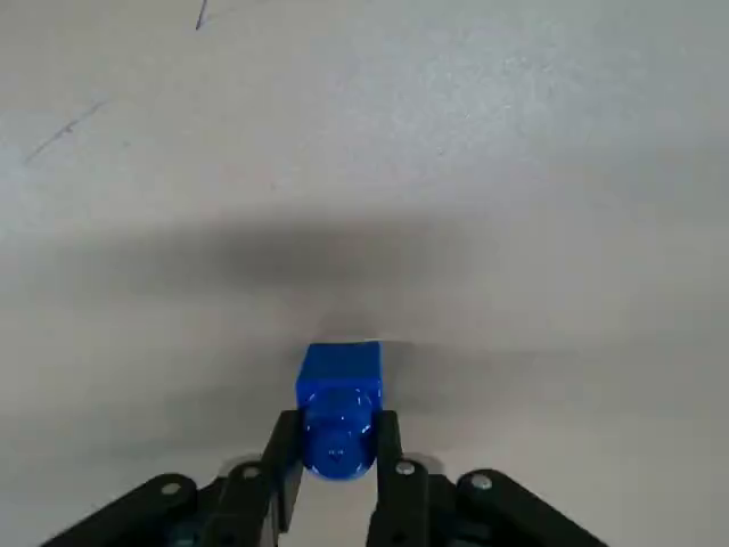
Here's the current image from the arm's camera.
real distance the surface at <54, 331> to the held blue block located at <338, 364> ... 126 millimetres
real distance the surface at <694, 353> to the surface at <60, 105> ... 273 millimetres
real distance the surface at <549, 96> to the surface at <310, 451> ... 152 millimetres
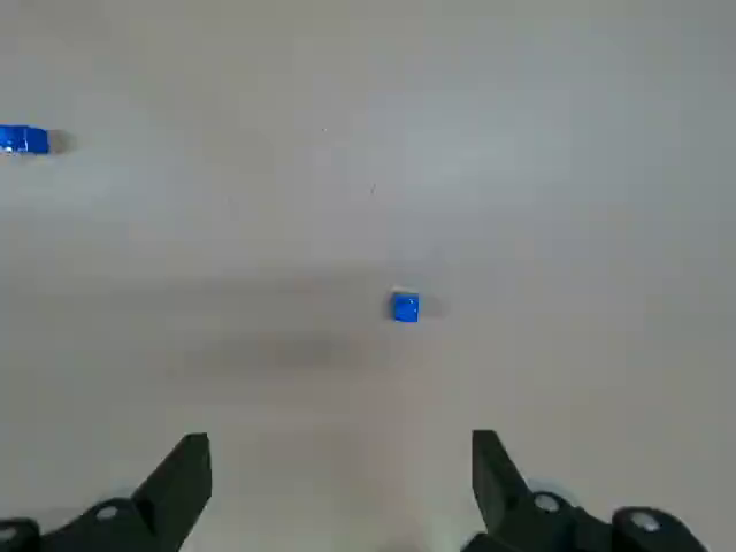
real distance the lone blue block located at <404, 307> to the surface at <171, 309> ... 326 millimetres
real distance the surface at <189, 243> to the surface at <570, 169> ... 518 millimetres
real distance the surface at <675, 188> to the surface at <58, 496> ... 976 millimetres
